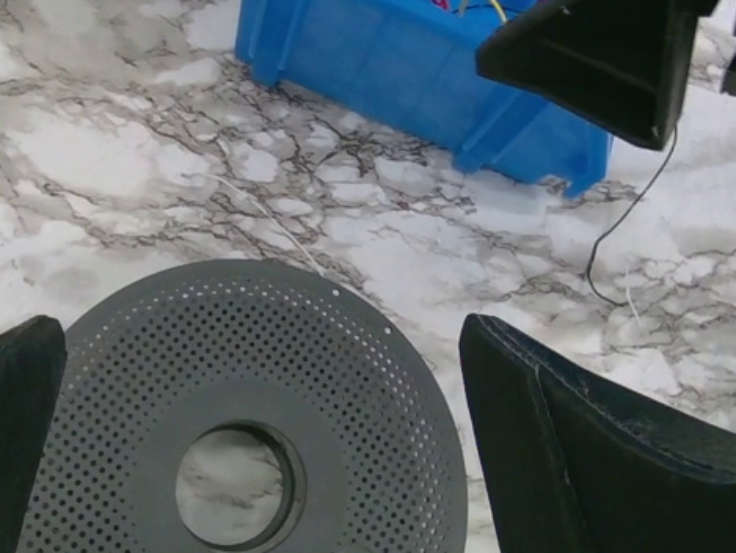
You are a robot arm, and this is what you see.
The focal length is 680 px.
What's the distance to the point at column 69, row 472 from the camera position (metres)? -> 0.263m
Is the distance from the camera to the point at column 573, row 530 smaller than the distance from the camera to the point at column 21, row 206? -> Yes
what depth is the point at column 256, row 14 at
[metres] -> 0.355m
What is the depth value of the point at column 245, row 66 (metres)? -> 0.415m
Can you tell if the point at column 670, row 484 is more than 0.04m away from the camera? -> Yes
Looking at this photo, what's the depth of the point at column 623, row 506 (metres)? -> 0.083m
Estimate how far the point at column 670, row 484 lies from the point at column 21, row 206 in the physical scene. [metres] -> 0.359m
